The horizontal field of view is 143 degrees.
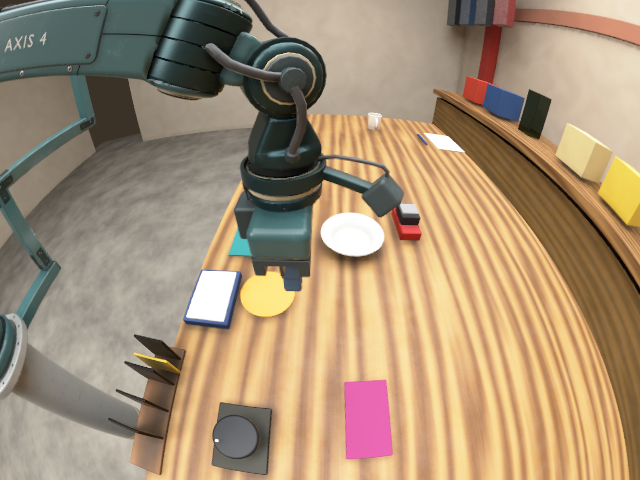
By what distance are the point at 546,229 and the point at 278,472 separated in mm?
1414

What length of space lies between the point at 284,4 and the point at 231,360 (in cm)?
369.4

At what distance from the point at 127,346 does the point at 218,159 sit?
2212 mm

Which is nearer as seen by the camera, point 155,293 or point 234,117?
point 155,293

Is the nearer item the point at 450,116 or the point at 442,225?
the point at 442,225

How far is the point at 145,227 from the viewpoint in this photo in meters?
1.797

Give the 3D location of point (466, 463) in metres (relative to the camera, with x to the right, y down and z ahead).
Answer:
(0.232, 0.353, 0.246)

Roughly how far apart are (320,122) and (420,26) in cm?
276.2

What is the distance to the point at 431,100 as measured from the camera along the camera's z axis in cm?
310.4

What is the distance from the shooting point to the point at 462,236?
25.02 inches

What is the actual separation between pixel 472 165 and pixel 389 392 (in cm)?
104.6

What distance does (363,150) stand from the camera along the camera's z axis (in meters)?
1.022

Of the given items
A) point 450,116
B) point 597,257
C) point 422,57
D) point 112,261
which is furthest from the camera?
point 422,57

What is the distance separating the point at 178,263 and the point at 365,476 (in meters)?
1.637

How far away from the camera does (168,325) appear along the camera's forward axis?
1.193 m

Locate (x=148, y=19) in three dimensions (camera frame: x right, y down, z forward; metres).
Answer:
(-0.092, -0.119, 0.078)

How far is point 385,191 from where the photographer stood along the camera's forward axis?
0.182 meters

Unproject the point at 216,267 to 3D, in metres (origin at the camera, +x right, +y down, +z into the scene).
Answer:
(-0.235, 0.062, 0.547)

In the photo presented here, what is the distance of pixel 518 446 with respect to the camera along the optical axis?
0.242 m

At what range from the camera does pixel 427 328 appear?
0.441m

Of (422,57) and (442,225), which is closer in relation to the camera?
(442,225)

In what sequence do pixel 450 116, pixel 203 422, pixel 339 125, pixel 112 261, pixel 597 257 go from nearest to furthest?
pixel 203 422 → pixel 597 257 → pixel 339 125 → pixel 112 261 → pixel 450 116

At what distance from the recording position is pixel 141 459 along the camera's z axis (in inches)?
8.95
